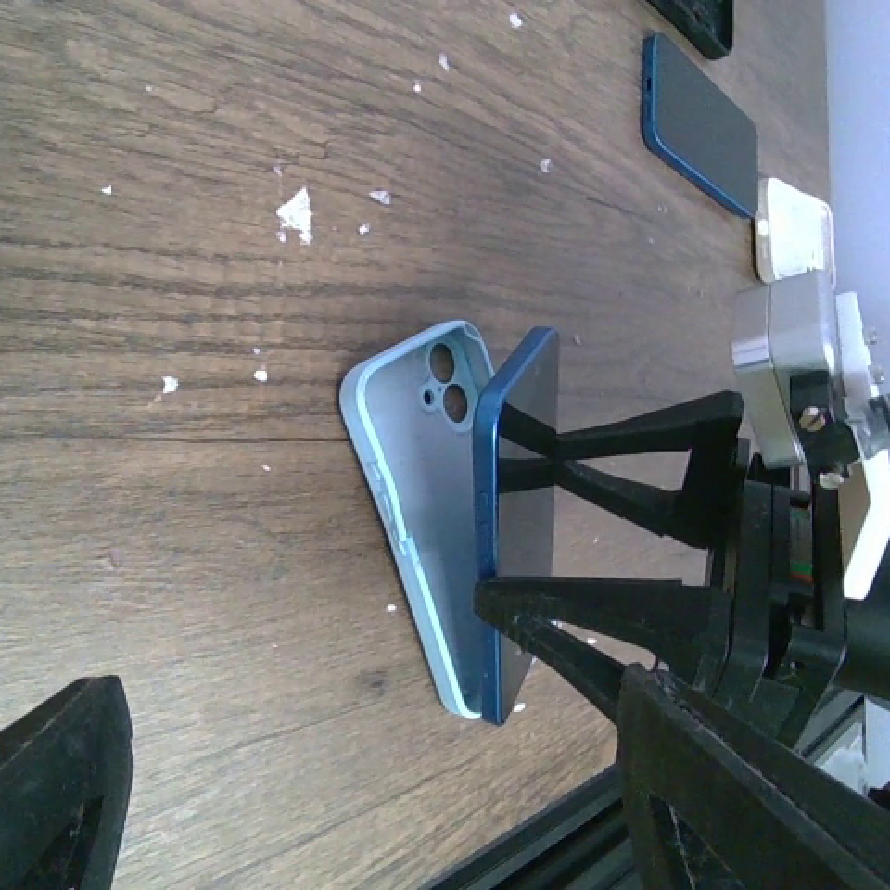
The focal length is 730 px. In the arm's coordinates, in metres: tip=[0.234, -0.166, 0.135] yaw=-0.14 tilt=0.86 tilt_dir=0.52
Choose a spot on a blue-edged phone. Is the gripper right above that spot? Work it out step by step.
Blue-edged phone: at (516, 520)
Going straight down, the gripper lands at: (42, 601)
Offset right in the image ≈ 0.150 m
Offset up in the image ≈ 0.017 m
Image right, in the arm's axes = (cos(yaw), sin(yaw)) = (cos(-0.14), sin(-0.14)) = (0.990, -0.140)
Image up, in the arm's axes = (-sin(yaw), cos(yaw)) = (0.140, 0.990)
Move = offset right × image right + offset up × image up = 0.150 × (0.990, -0.140) + 0.017 × (0.140, 0.990) = (0.151, -0.004) m
New position = tip + move = (0.234, -0.166) + (0.151, -0.004) = (0.385, -0.170) m
Distance to move = √(0.151² + (-0.004)²) = 0.151 m
Lined up (within 0.02 m)? 0.151 ≥ 0.02, so no
